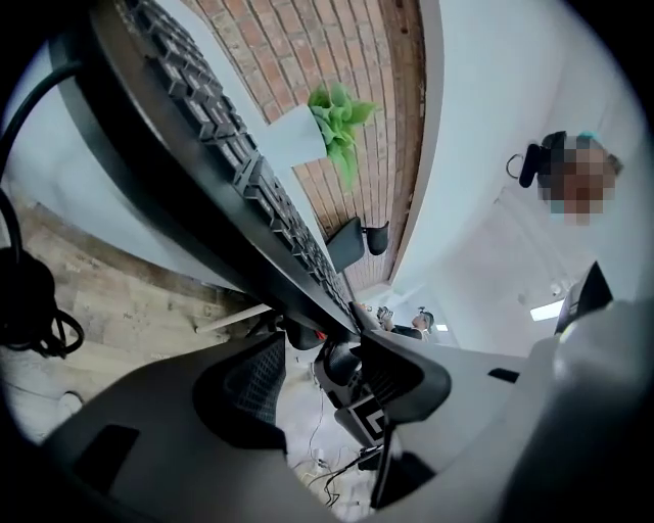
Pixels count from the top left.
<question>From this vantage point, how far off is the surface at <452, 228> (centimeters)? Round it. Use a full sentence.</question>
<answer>The surface at <452, 228> appears at a camera distance of 136 centimeters.</answer>
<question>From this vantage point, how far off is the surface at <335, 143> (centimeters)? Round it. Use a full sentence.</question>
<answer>The surface at <335, 143> appears at a camera distance of 22 centimeters.</answer>
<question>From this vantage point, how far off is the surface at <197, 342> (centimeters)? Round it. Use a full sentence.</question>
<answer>The surface at <197, 342> appears at a camera distance of 58 centimeters.</answer>
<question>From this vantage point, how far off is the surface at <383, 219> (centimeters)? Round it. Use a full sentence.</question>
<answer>The surface at <383, 219> appears at a camera distance of 112 centimeters.</answer>
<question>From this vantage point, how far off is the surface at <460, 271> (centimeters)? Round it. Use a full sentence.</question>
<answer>The surface at <460, 271> appears at a camera distance of 236 centimeters.</answer>
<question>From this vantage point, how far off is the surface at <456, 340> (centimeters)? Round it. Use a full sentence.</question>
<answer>The surface at <456, 340> appears at a camera distance of 211 centimeters.</answer>
